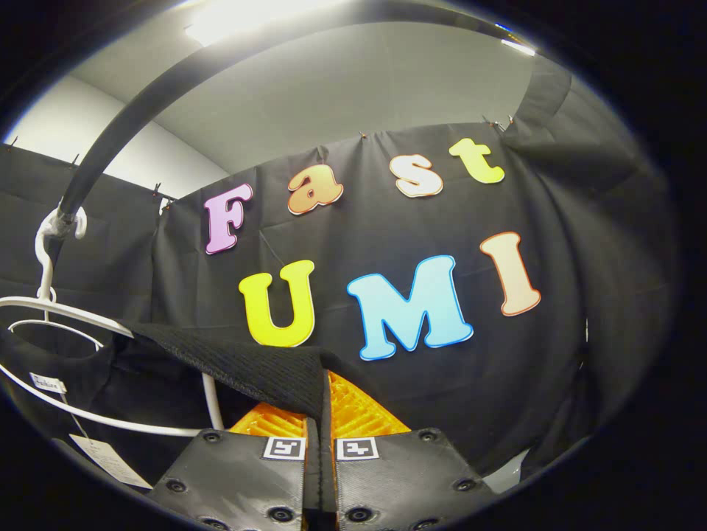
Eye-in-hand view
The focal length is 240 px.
Measured from the camera, the surface at (395, 390) is 23.6 inches away.
The image puts the surface at (153, 139) at a depth of 54.1 inches.
Measured in 3D, the distance from the surface at (445, 414) to the surface at (249, 143) is 115.5 inches.
Out of the surface at (249, 143) and the surface at (445, 414), closest to the camera is the surface at (445, 414).
